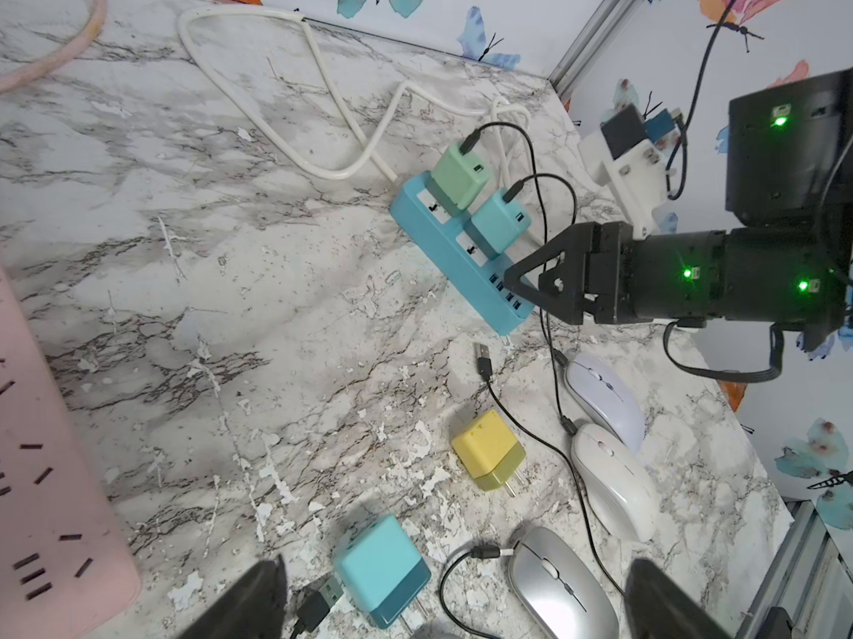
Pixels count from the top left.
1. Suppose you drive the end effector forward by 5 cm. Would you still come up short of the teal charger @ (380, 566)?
yes
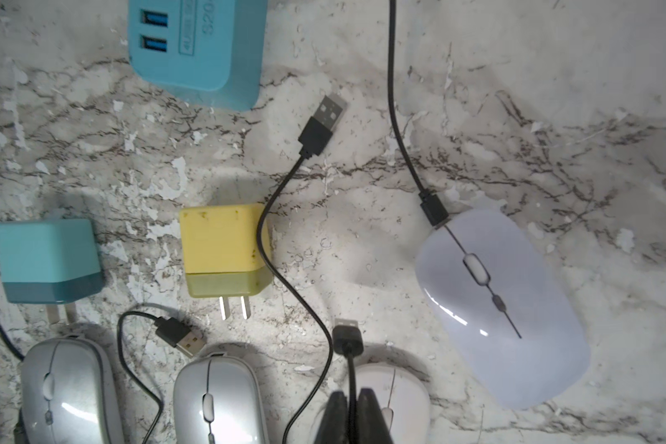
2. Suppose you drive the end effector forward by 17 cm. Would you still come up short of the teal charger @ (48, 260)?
no
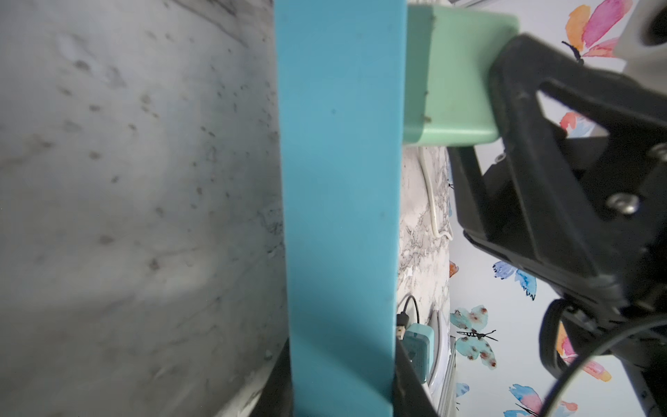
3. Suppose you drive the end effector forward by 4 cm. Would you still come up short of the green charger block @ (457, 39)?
no
